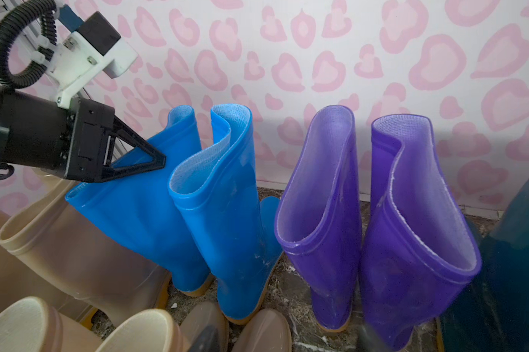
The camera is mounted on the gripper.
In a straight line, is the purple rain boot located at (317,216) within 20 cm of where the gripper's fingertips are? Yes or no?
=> Yes.
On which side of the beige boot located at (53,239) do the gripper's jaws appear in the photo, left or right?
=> right
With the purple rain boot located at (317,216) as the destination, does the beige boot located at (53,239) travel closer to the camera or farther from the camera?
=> closer
